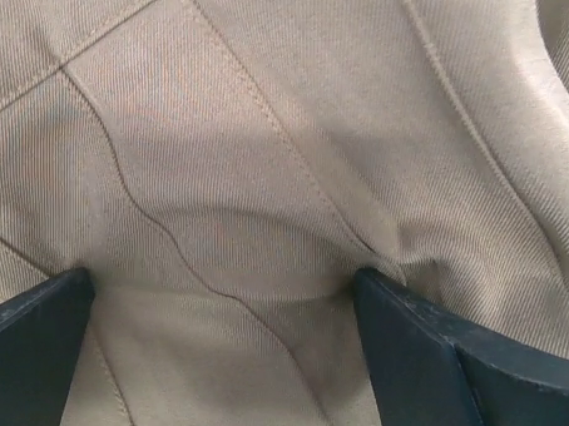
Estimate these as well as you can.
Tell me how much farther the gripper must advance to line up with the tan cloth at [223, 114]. 2.1 cm
